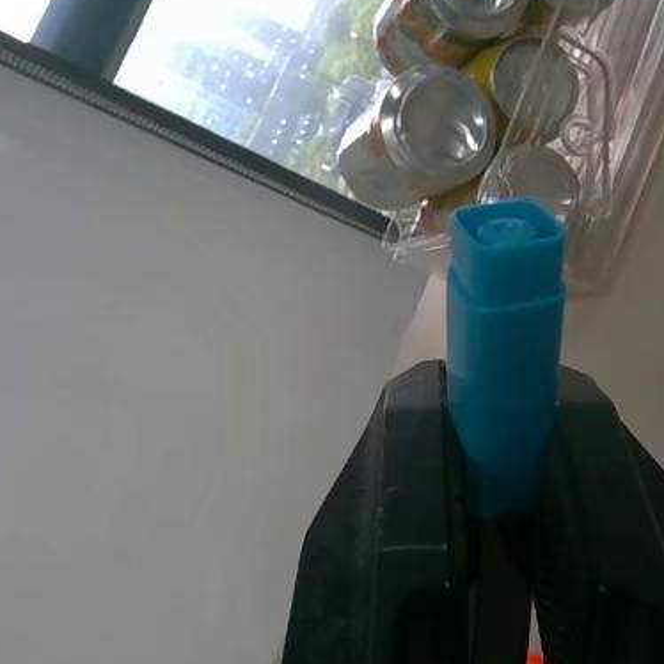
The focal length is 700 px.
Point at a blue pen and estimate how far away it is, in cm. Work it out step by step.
Position in the image: (505, 341)
Edge pixels: (499, 515), (507, 200)
Apparent size = sqrt((507 - 499)^2 + (515 - 200)^2) = 315 px
Actual size: about 3.3 cm
Distance = focal length * actual size / apparent size = 700 * 3.3 / 315 = 7.3 cm
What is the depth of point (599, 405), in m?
0.076
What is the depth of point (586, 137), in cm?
33.8
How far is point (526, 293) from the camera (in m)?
0.066
